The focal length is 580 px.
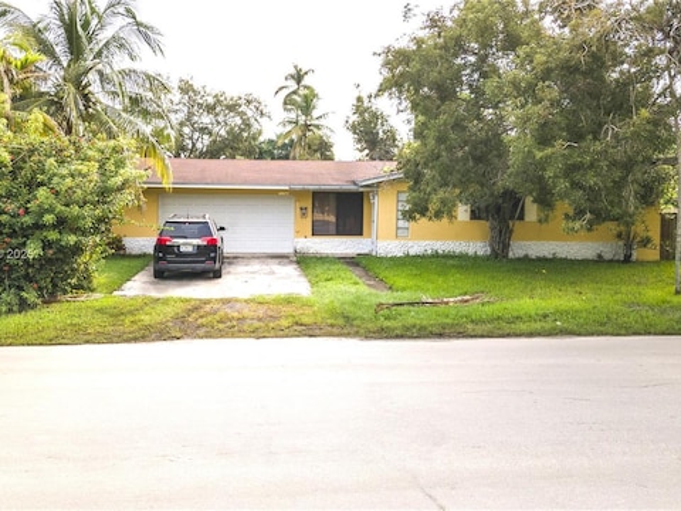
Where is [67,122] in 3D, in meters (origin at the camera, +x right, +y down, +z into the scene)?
(-7.18, -3.49, 14.79)

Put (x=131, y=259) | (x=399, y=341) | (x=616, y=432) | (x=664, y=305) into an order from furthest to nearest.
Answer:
(x=131, y=259)
(x=664, y=305)
(x=399, y=341)
(x=616, y=432)

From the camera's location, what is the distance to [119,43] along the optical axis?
15.8 metres

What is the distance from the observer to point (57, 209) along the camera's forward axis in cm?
967

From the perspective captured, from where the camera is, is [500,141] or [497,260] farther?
[497,260]

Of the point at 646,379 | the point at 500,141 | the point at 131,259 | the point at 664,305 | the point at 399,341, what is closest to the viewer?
the point at 646,379

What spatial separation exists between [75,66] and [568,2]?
39.3 ft

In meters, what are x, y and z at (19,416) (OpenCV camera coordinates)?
(-2.88, 1.45, 5.02)

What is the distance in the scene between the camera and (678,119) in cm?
1160

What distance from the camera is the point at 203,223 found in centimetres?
1468

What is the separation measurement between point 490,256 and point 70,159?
1405cm

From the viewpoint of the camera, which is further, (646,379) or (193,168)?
(193,168)

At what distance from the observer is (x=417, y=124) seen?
1628cm

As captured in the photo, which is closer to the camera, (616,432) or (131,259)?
(616,432)

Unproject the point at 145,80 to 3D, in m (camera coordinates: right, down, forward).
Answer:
(-5.50, -4.94, 16.00)

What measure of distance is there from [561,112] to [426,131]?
456cm

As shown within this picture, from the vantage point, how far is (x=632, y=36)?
11.3m

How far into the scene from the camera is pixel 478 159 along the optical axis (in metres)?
15.2

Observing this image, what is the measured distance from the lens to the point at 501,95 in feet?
42.0

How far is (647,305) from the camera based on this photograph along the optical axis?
11.4m

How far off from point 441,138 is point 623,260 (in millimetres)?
9475

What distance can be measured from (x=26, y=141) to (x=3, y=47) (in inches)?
192

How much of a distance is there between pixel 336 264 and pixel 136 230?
25.4ft
